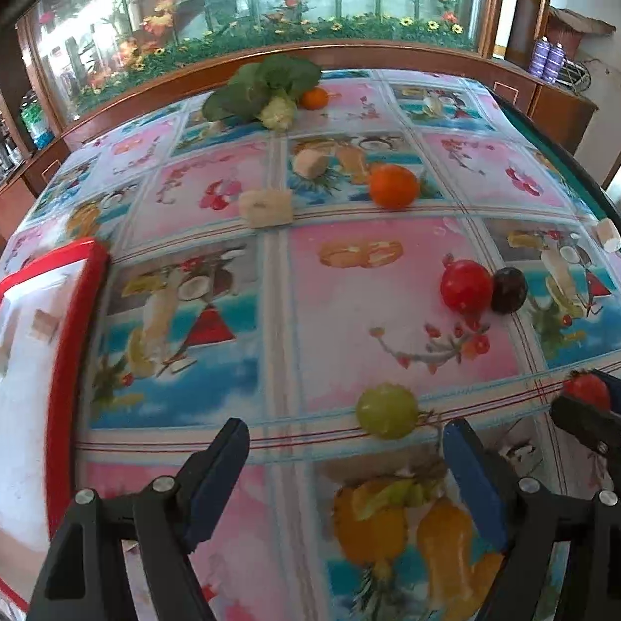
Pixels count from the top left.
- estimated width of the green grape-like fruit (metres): 0.027
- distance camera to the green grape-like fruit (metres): 0.125
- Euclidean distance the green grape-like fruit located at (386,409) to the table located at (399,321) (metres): 0.057
